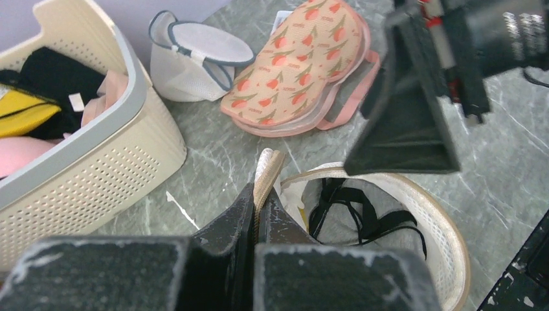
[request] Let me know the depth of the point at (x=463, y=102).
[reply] That's 7.1in.
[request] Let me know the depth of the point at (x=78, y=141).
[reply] 11.5in from the camera.
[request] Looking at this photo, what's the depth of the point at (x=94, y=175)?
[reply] 13.8in.
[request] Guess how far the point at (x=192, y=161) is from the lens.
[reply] The camera is 19.1in from the point at (x=192, y=161).
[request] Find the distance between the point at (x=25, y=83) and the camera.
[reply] Its depth is about 17.2in.
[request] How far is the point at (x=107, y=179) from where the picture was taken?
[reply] 14.7in, roughly.
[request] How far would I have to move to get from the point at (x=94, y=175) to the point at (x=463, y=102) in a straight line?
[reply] Around 15.5in.
